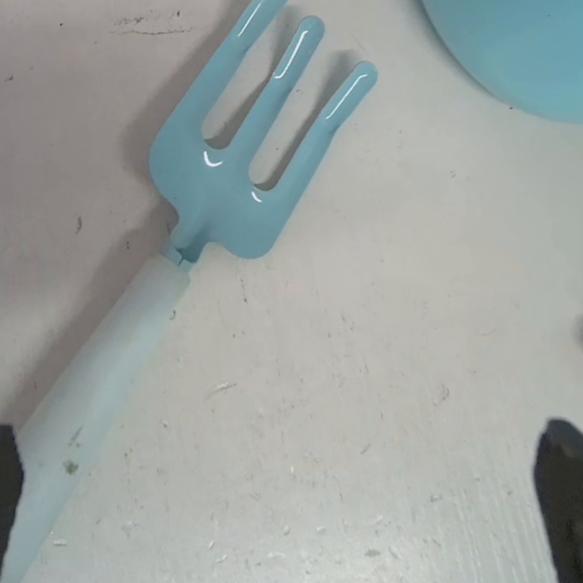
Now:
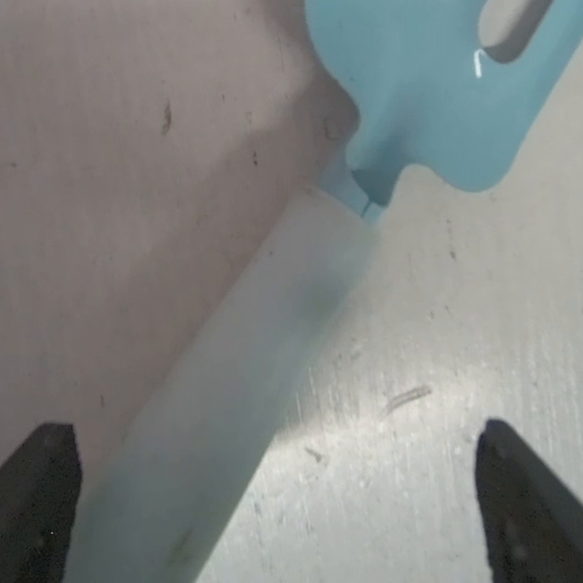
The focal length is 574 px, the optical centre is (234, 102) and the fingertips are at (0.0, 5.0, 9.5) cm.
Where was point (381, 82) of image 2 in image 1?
[195, 202]
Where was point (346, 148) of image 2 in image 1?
[171, 235]
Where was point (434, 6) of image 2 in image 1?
[223, 162]
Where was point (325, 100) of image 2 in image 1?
[167, 213]
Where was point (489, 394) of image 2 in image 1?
[273, 386]
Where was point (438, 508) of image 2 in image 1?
[243, 461]
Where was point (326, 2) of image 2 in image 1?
[161, 162]
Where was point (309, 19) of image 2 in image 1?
[152, 171]
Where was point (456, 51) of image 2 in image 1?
[239, 185]
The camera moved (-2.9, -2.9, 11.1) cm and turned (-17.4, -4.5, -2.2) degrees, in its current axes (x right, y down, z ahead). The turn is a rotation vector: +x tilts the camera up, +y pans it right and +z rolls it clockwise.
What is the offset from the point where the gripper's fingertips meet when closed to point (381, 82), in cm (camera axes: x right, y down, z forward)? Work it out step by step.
Match in image 1: (195, 202)
Lens distortion: small
Corrected for the turn = (195, 202) rotated by (17.4, 4.5, 2.2) degrees = (240, 25)
Parallax in x = 240 - 381 = -141 px
Pixels from centre = 240 - 234 = 6 px
Depth = (focal length · move right - pixels from centre · move ahead) / parallax = (574 · (-2.9) - 6 · 11.1) / (-141) = (-1664.6 - 66.6) / (-141) = -1731.2 / (-141) = 12.3 cm
Right of the camera = (x - centre x) · depth / focal length = (381 - 234) · 12.3 / 574 = 3.2 cm
Down from the camera = (y - centre y) · depth / focal length = (82 - 102) · 12.3 / 574 = -0.4 cm
From the fingertips = (right, down, depth) - fingertips = (3.2, -0.4, 12.3) - (0.0, 5.0, 9.5) = (3.2, -5.4, 2.8) cm
Between the fingers? no
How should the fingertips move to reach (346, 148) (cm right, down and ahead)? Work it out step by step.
Match in image 1: (171, 235)
Lens distortion: small
Corrected for the turn = (171, 235) rotated by (17.4, 4.5, 2.2) degrees = (216, 56)
Parallax in x = 216 - 346 = -130 px
Pixels from centre = 216 - 234 = -18 px
Depth = (focal length · move right - pixels from centre · move ahead) / parallax = (574 · (-2.9) - (-18) · 11.1) / (-130) = (-1664.6 - (-199.8)) / (-130) = -1464.8 / (-130) = 11.3 cm
Right of the camera = (x - centre x) · depth / focal length = (346 - 234) · 11.3 / 574 = 2.2 cm
Down from the camera = (y - centre y) · depth / focal length = (148 - 102) · 11.3 / 574 = 0.9 cm
From the fingertips = (right, down, depth) - fingertips = (2.2, 0.9, 11.3) - (0.0, 5.0, 9.5) = (2.2, -4.1, 1.8) cm
Between the fingers? no
